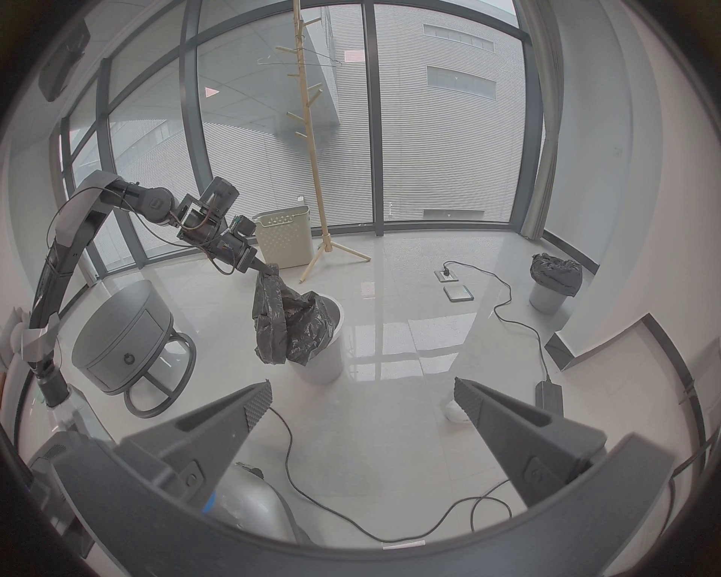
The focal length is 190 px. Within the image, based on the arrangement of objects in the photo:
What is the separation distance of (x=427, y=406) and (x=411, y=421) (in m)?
0.072

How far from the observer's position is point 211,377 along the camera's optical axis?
0.628 metres

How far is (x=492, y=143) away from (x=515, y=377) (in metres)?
1.846

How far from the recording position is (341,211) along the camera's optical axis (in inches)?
63.98

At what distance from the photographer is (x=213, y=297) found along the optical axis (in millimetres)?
1059

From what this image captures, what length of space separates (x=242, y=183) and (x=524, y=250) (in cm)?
250.0

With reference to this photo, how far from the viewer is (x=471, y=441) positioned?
1.400 ft

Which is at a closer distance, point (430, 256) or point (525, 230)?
point (430, 256)

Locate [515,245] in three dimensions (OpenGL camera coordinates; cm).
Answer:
(135.4, 37.4, -140.5)

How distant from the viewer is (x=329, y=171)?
55.95 inches

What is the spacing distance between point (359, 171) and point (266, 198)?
837mm

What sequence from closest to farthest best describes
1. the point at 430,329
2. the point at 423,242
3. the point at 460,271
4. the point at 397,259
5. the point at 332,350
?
1. the point at 332,350
2. the point at 430,329
3. the point at 460,271
4. the point at 397,259
5. the point at 423,242

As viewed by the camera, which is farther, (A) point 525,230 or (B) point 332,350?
(A) point 525,230

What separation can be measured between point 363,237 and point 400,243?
31.9 cm

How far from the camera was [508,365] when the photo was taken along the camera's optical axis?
1.983ft

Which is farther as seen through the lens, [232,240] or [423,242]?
[423,242]

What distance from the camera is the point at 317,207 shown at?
1.600 m

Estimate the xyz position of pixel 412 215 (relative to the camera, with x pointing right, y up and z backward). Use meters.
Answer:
(0.468, 0.655, -1.649)

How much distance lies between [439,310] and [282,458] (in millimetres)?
841

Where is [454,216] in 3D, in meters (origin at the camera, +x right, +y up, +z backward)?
(0.890, 0.678, -1.671)

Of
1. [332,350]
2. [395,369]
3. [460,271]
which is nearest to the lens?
[332,350]

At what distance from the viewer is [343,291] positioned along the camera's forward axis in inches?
40.80

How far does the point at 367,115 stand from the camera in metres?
1.169
